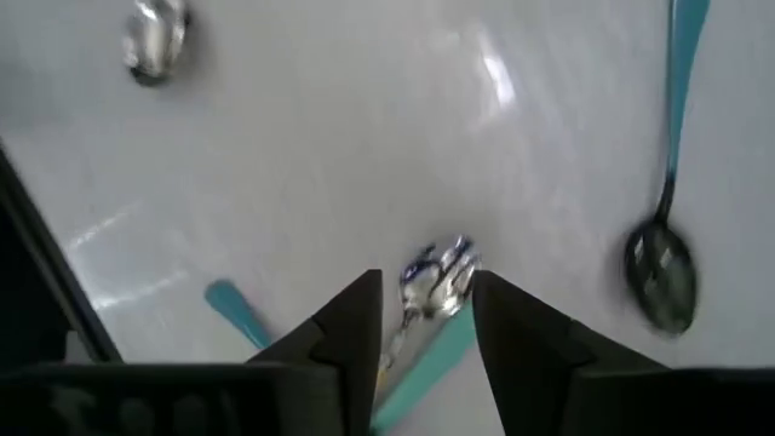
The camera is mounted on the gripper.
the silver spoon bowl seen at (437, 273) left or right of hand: right
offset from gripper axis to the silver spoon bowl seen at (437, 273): right: 0.018 metres; down: 0.062 metres
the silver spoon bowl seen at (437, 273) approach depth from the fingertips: 0.123 metres
